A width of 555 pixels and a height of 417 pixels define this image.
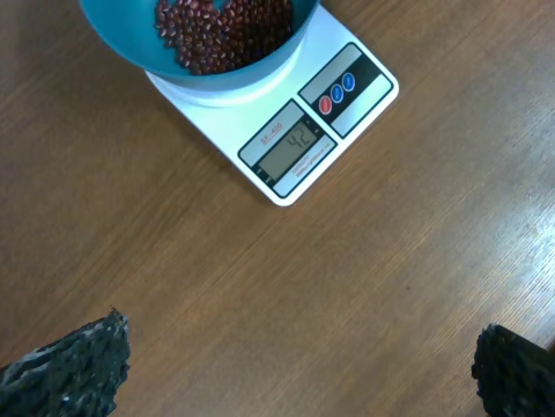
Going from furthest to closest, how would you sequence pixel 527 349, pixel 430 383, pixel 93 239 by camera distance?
pixel 93 239
pixel 430 383
pixel 527 349

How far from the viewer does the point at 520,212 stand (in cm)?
31.7

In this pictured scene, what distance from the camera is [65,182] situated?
0.347 metres

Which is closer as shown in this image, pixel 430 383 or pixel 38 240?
pixel 430 383

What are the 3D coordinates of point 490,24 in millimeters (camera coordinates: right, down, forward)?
(202, -174, 338)

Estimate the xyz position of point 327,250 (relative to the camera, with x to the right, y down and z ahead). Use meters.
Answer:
(0.044, 0.037, 0.325)

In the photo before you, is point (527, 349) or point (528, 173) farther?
point (528, 173)

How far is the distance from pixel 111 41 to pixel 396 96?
232mm

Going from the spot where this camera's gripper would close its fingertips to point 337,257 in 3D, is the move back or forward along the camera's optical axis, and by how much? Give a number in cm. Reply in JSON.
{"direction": "forward", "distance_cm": 22.9}

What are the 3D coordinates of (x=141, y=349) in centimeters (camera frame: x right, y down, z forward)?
(-11.4, 11.9, 32.7)

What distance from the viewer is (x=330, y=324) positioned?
318 mm

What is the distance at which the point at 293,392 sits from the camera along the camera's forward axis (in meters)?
0.314

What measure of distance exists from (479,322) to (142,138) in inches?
13.31

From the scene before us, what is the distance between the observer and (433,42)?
0.340m

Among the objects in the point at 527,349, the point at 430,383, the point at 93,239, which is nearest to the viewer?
the point at 527,349

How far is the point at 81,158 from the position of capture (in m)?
0.349

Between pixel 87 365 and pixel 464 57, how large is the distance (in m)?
0.376

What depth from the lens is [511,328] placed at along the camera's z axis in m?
0.308

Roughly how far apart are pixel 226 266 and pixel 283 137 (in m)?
0.122

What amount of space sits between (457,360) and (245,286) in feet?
0.631

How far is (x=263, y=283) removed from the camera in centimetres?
32.6

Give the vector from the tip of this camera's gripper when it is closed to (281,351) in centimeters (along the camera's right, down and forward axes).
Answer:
(-0.3, 8.7, 22.4)

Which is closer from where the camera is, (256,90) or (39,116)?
(256,90)

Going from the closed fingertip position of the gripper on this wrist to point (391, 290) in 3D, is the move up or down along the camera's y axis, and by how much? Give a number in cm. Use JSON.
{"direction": "down", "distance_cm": 3.7}

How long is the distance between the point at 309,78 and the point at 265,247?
15.0 cm

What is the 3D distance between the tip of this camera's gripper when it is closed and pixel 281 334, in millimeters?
237

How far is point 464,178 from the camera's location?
1.063 ft
